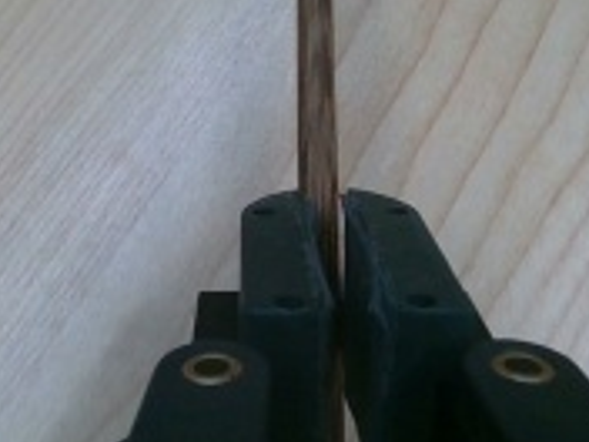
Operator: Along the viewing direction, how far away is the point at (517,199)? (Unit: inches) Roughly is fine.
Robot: 6
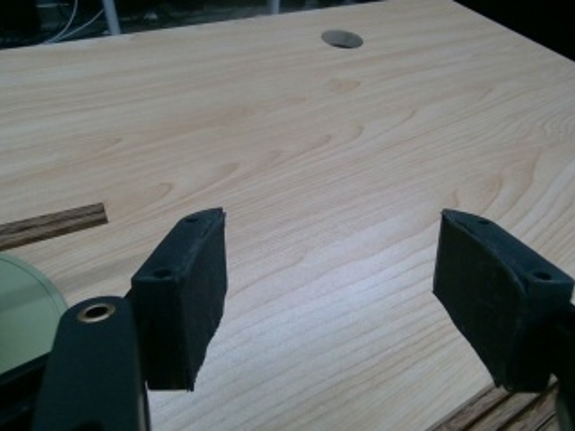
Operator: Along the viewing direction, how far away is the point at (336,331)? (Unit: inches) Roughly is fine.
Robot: 11
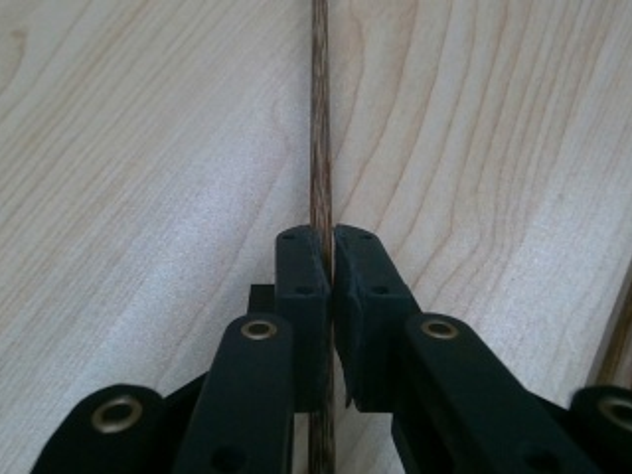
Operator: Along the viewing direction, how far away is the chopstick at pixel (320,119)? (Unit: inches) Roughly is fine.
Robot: 6
